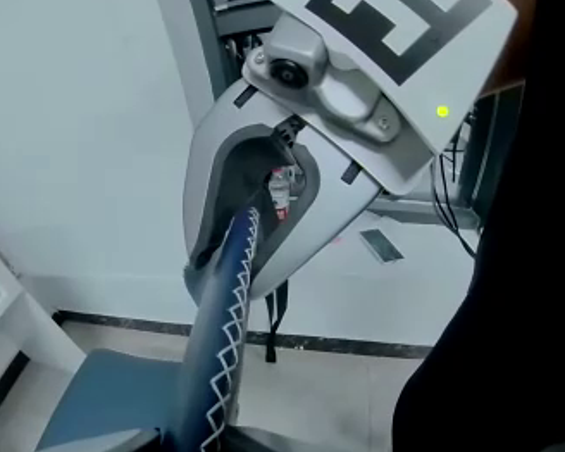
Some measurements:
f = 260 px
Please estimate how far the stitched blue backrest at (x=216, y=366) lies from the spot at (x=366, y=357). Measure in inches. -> It comes to 40 inches.
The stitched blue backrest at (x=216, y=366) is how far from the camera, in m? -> That's 0.10 meters.
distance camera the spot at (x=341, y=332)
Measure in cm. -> Approximately 91 centimeters.
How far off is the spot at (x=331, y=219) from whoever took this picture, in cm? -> I'd say 14 centimeters.
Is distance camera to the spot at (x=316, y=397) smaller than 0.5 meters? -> Nope.
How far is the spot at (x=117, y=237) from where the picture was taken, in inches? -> 29 inches or so.
